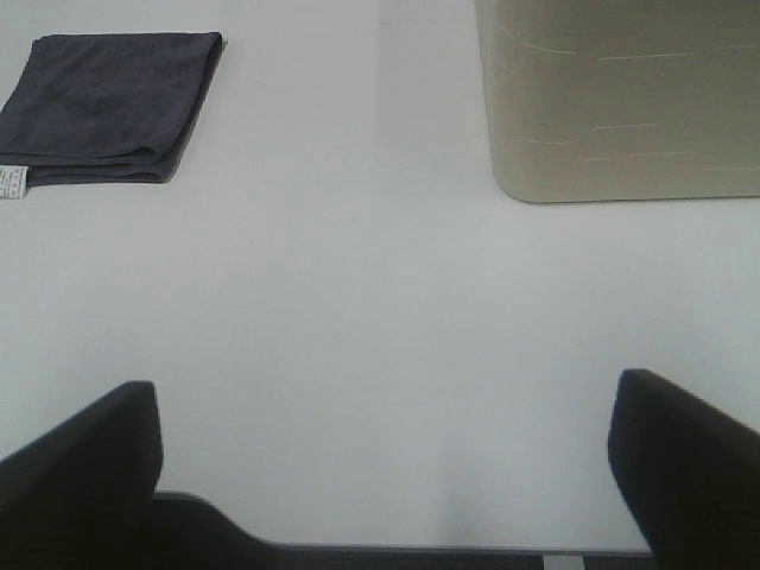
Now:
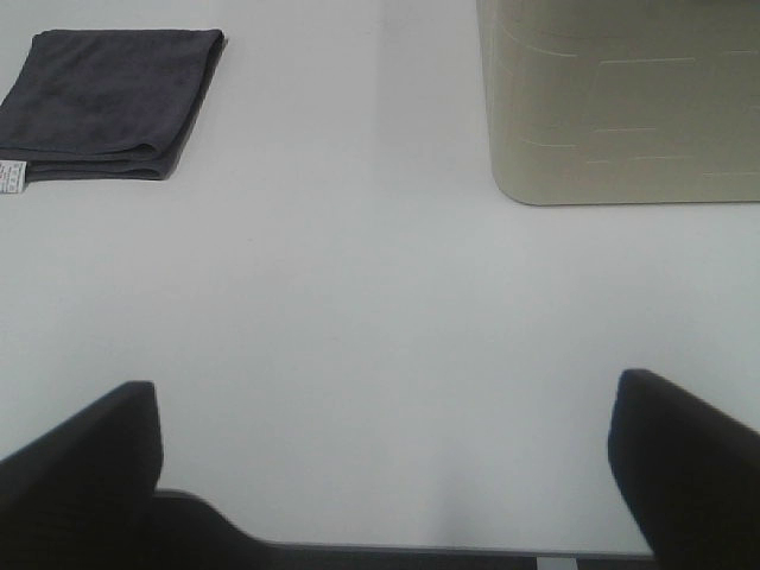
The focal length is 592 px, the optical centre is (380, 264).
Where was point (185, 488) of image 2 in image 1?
[186, 489]
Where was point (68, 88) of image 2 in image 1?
[68, 93]
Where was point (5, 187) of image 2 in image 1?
[6, 192]
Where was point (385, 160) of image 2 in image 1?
[385, 160]
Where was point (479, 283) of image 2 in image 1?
[480, 281]
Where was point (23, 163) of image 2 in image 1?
[24, 168]
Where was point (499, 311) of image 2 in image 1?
[501, 309]
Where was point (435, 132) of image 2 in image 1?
[434, 131]
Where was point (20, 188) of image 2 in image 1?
[21, 193]
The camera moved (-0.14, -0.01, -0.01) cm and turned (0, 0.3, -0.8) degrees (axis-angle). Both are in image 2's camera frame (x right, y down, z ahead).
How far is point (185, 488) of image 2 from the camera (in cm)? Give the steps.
In image 1: (186, 489)
Lens distortion: small
Corrected for the turn = (186, 489) rotated by (0, -0.3, 0.8) degrees = (179, 487)
Shift in x = 179 − 185 = -6 px, too small to triangulate
Depth by eye ≈ 32.5 cm
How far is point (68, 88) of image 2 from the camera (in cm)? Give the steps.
In image 1: (68, 93)
Lens distortion: small
Corrected for the turn = (68, 93) rotated by (0, -0.3, 0.8) degrees = (66, 88)
Shift in x = 66 − 68 = -2 px, too small to triangulate
Depth by eye ≈ 50.5 cm
